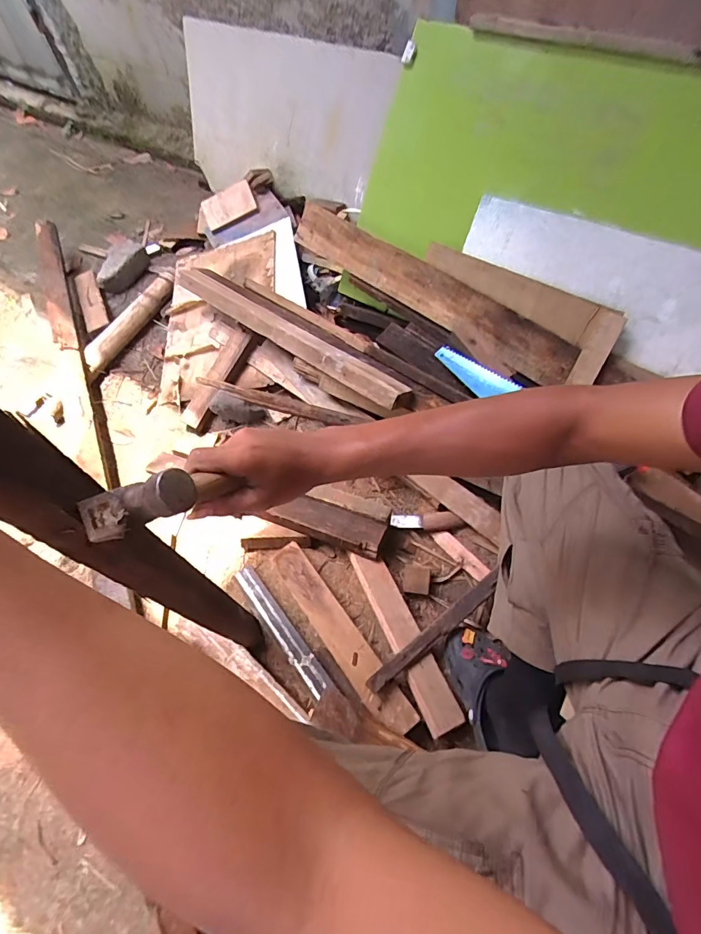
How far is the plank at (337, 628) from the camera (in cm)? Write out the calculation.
Endpoints: (280, 551), (408, 732)
Actual span ≈ 41.3 cm
Apparent span = sqrt((408 - 280)^2 + (732 - 551)^2) = 222 px
Focal length ≈ 440 px
Depth = focal length * actual span / apparent span = 440 * 41.3 / 222 = 81.9 cm
